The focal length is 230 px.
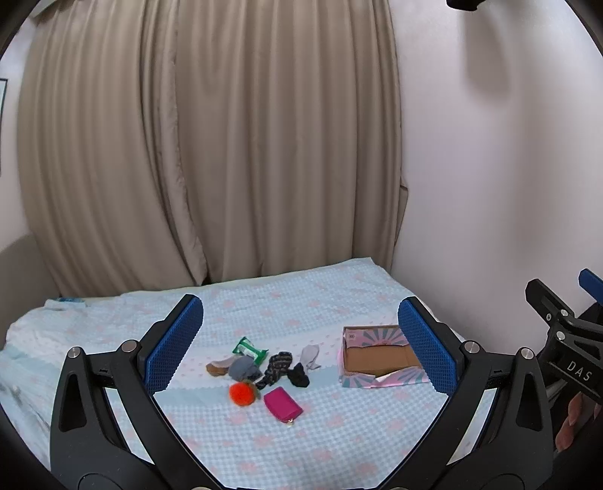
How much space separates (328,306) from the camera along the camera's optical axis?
36.72 inches

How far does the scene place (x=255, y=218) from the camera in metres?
1.130

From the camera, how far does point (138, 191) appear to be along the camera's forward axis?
2.866ft

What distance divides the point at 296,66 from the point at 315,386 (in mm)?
1262

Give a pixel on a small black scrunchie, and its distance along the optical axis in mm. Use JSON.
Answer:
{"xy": [298, 377], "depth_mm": 611}

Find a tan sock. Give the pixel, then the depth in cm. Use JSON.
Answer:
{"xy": [218, 367], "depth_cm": 61.3}

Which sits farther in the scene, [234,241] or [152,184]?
[234,241]

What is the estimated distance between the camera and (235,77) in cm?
82.7

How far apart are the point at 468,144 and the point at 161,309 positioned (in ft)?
4.721

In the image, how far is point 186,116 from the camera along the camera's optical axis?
0.865 meters

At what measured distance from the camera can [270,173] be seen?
1037 mm

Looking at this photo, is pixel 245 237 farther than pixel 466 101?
Yes

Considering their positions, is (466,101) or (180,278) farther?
(180,278)

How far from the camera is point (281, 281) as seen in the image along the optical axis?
1032 mm

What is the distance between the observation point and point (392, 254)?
4.181 ft

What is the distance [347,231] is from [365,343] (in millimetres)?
668

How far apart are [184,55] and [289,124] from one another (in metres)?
0.627

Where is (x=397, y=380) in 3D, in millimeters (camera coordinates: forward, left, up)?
(555, -285, -445)

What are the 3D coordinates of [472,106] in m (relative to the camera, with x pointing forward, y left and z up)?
(0.600, -0.637, 0.472)

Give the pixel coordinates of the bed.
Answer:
(264, 452)
